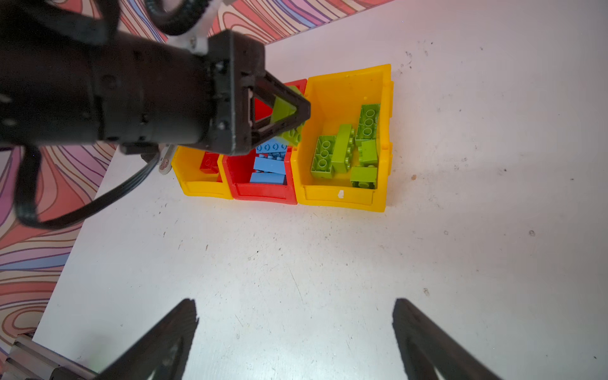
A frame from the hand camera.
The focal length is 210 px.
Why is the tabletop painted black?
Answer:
The tabletop isn't black; it's white or pale grey with some small dark marks.
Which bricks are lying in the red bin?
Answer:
The blue ones
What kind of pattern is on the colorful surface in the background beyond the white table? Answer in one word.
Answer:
Wavy
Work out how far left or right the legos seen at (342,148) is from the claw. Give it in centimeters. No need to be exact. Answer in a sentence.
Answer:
Relative to the jaws, the side-to-side position of the legos seen at (342,148) is 8 centimeters right.
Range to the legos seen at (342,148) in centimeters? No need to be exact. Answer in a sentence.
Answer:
The legos seen at (342,148) appears at a camera distance of 32 centimeters.
